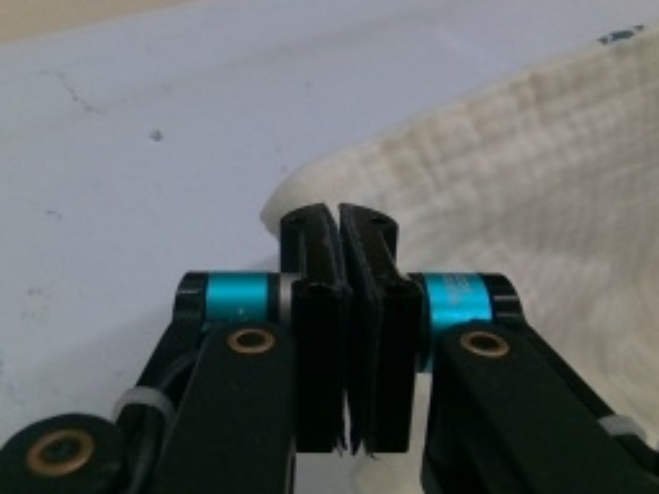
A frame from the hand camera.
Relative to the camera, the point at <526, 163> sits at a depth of 17.8 cm.
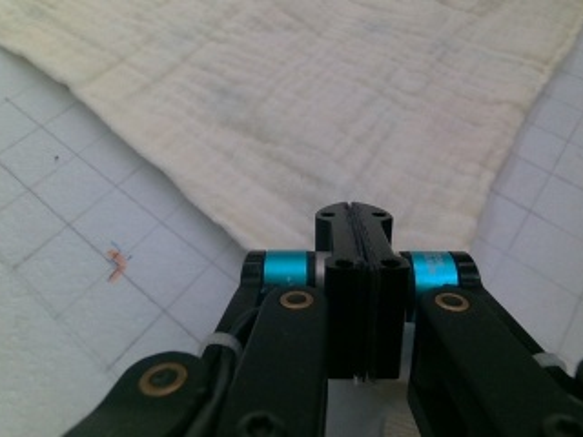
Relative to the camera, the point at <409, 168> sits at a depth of 14.5 cm.
